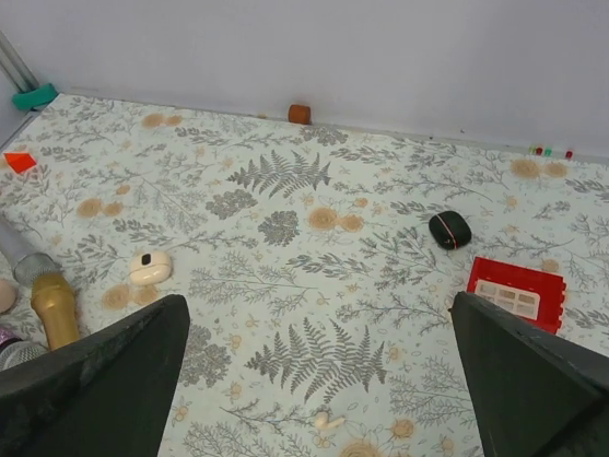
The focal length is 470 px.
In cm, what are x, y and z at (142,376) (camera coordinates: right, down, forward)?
(-3.8, 3.5, 11.2)

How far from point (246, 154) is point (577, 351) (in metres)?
0.690

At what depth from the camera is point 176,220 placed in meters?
0.686

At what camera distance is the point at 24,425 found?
7.0 centimetres

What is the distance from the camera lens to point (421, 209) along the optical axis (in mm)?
633

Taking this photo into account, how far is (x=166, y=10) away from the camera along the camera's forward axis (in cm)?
71.8

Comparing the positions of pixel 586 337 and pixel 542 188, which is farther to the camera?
pixel 542 188

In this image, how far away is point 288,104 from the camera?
2.576 ft

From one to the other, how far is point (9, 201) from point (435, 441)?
717 millimetres

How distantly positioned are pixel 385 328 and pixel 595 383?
472 millimetres

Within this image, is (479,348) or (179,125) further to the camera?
(179,125)

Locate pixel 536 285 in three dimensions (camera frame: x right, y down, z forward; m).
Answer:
(0.264, 0.065, 0.525)

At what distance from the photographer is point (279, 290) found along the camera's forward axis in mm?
587

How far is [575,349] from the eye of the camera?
0.094 m

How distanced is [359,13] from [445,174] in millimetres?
244

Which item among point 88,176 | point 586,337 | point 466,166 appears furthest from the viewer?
point 88,176

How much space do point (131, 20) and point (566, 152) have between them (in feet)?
2.263

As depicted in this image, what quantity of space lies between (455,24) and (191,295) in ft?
1.552

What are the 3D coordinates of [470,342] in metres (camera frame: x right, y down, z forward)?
(0.047, 0.033, 0.131)

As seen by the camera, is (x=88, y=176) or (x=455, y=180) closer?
(x=455, y=180)

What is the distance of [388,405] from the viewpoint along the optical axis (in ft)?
1.579

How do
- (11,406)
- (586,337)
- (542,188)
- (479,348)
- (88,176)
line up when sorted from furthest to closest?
(88,176)
(542,188)
(586,337)
(479,348)
(11,406)

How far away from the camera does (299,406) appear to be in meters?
0.494
